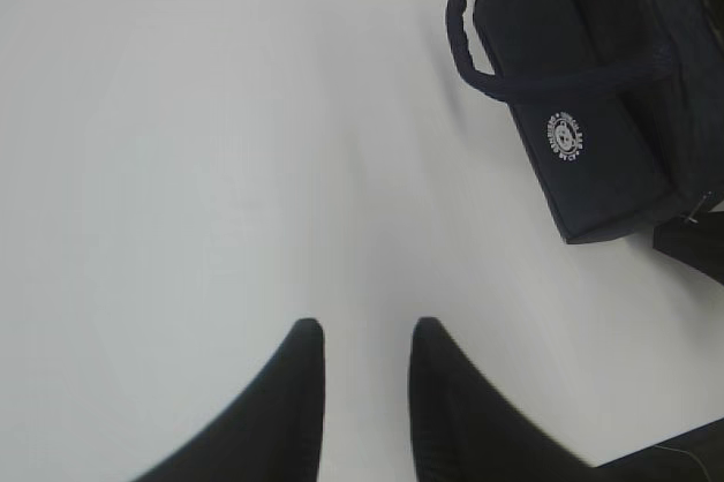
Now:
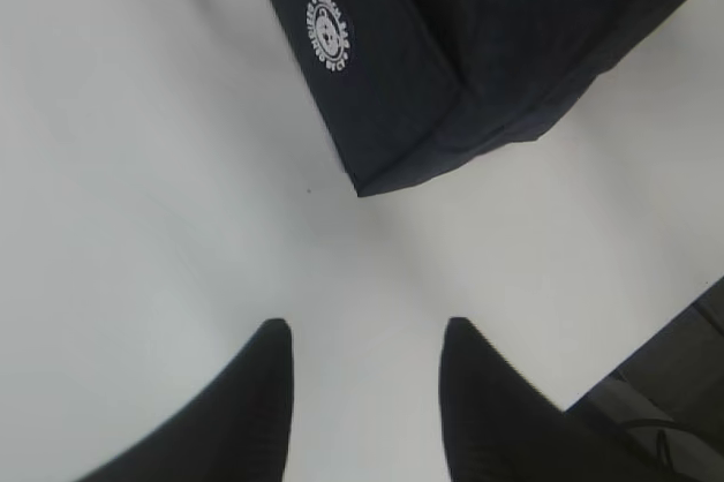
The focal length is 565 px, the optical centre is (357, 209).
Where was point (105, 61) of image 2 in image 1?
[374, 100]
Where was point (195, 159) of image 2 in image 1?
[417, 176]
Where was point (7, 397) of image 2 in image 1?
[262, 300]
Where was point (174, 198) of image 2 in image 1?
[397, 199]
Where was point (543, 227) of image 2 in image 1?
[676, 291]
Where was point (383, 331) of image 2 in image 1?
[526, 334]
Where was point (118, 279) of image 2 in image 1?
[348, 243]
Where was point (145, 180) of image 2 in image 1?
[381, 183]
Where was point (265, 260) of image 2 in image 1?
[450, 257]
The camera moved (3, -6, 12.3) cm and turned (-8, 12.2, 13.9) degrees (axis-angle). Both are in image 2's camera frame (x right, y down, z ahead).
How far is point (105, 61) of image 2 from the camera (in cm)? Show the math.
Same point in image 1: (374, 100)
Lens distortion: small
Without the rotation = (374, 100) rotated by (8, -12.2, -13.9) degrees = (213, 27)
Parallax in x = 213 − 105 = 108 px
Pixels from centre = 213 − 357 = -144 px
Depth = (focal length × move right − pixels from centre × move ahead) / parallax = (565 × 3 − (-144) × 12.3) / 108 = (1695 − (-1771.2)) / 108 = 3466.2 / 108 = 32.1 cm
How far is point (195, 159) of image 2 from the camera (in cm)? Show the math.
Same point in image 1: (417, 176)
Lens distortion: small
Without the rotation = (417, 176) rotated by (8, -12.2, -13.9) degrees = (278, 97)
Parallax in x = 278 − 195 = 83 px
Pixels from centre = 278 − 357 = -79 px
Depth = (focal length × move right − pixels from centre × move ahead) / parallax = (565 × 3 − (-79) × 12.3) / 83 = (1695 − (-971.7)) / 83 = 2666.7 / 83 = 32.1 cm
